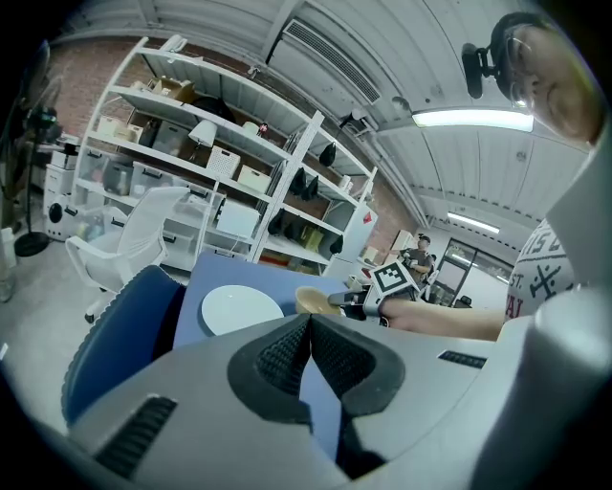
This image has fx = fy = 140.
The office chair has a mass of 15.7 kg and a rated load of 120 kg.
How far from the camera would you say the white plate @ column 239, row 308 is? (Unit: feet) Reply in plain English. 0.8 ft from the camera.
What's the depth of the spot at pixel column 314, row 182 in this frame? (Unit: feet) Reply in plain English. Approximately 4.3 ft.
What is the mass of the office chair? The mass of the office chair is 15.7 kg.
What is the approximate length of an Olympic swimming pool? An Olympic swimming pool is 50 metres long.
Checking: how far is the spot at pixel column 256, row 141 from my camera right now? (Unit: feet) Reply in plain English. The spot at pixel column 256, row 141 sits about 3.3 ft away.
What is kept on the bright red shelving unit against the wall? The shelving unit is white rather than red, and it holds various boxes and bins.
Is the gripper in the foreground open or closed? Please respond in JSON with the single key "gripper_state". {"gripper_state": "closed"}
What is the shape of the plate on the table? The plate is round.
